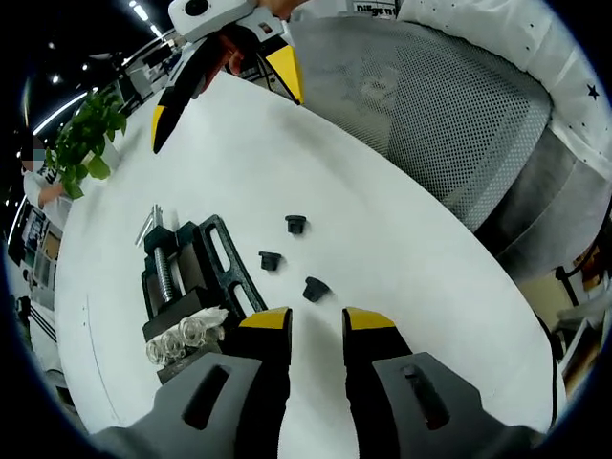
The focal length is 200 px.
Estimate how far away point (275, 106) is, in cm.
31.5
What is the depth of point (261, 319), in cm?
8.8
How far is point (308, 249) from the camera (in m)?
0.172
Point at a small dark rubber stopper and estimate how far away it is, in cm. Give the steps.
Pixel: (317, 289)
Edge pixels: (309, 301), (320, 280)
Size in the image = sqrt((320 - 309)^2 + (301 - 280)^2) = 24 px
Actual size: about 1.8 cm
Distance from the camera = focal length * actual size / size in the image = 200 * 1.8 / 24 = 15.0 cm
